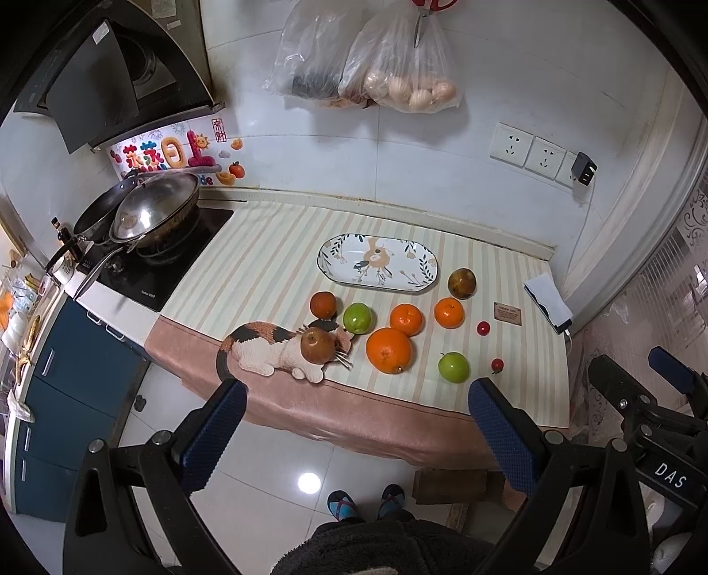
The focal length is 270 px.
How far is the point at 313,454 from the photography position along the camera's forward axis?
1.063 metres

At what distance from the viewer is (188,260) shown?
64.5 centimetres

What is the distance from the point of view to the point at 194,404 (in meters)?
1.174

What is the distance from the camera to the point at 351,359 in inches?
19.62

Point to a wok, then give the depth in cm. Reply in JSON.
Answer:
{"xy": [150, 212], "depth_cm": 52.9}

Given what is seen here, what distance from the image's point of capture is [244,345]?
511 mm

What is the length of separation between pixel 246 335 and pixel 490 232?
2.161ft

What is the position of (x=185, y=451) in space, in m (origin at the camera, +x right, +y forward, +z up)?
(-0.054, 0.064, -0.048)

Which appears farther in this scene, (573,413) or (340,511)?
(340,511)

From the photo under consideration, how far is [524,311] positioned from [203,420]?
663 mm

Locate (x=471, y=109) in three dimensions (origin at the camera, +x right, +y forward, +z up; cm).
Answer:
(24.1, 42.4, 39.8)

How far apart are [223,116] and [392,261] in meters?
0.623

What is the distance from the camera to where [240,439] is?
3.536 ft

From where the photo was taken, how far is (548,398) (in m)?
0.437

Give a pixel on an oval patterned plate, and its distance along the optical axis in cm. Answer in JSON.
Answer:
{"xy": [378, 263], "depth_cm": 62.6}

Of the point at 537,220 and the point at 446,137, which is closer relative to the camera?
the point at 446,137

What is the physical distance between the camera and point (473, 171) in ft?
1.800

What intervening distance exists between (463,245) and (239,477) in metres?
1.298
